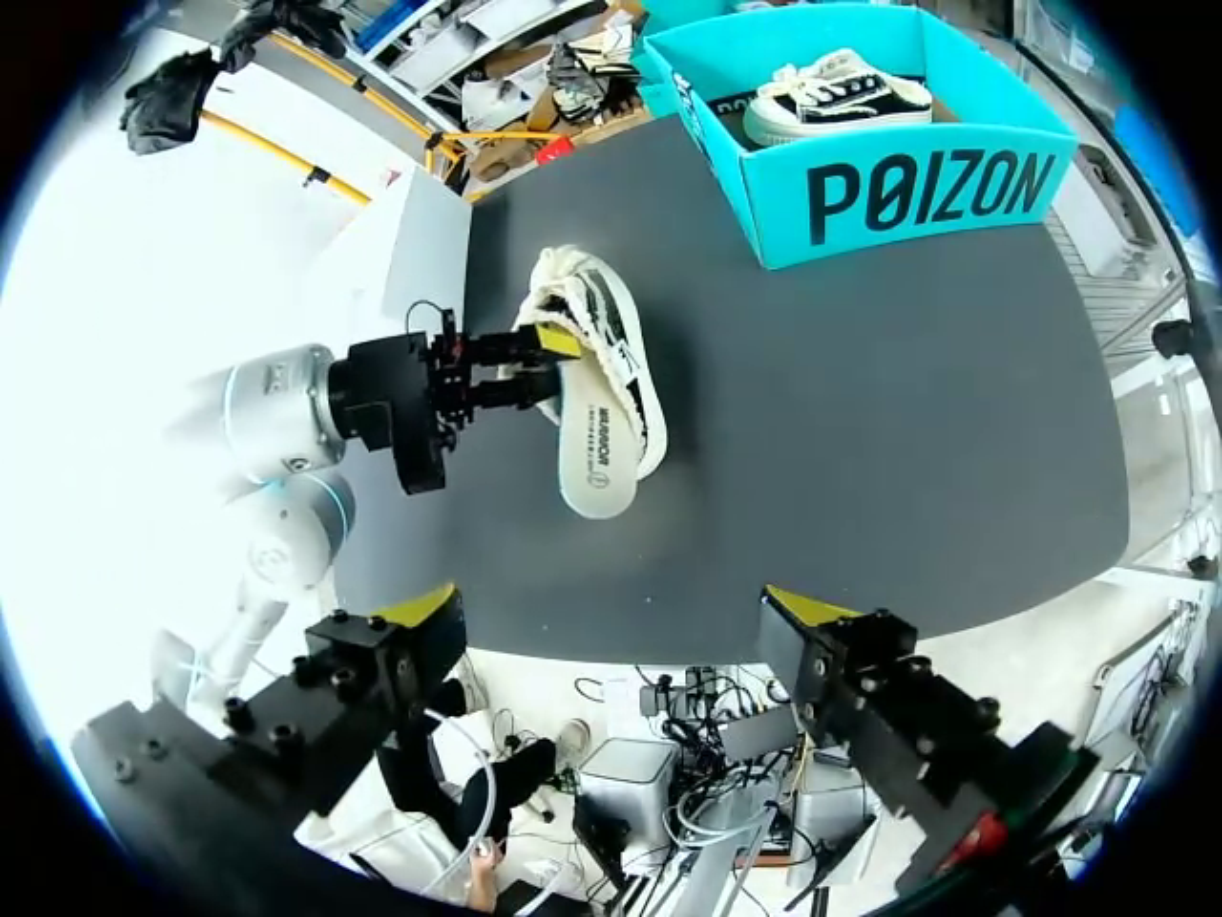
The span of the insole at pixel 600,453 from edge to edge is 2 in.
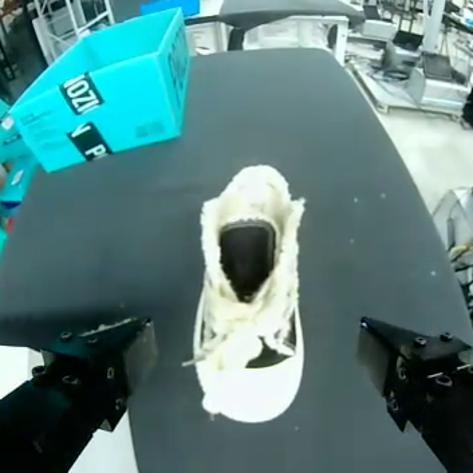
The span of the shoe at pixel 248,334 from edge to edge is 3 in.
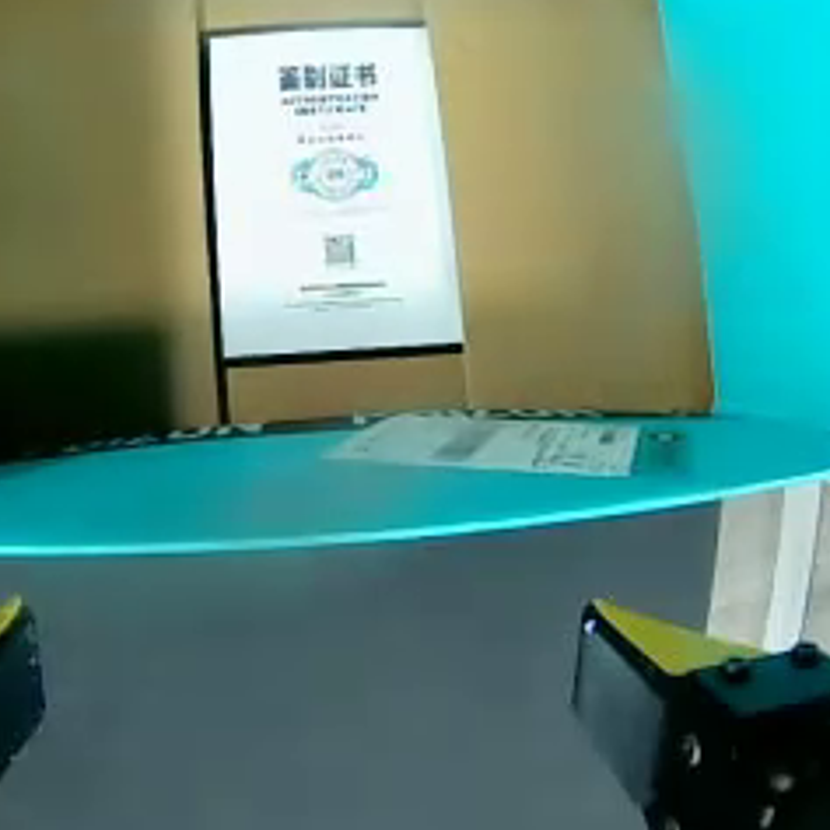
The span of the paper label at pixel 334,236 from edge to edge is 4 in.
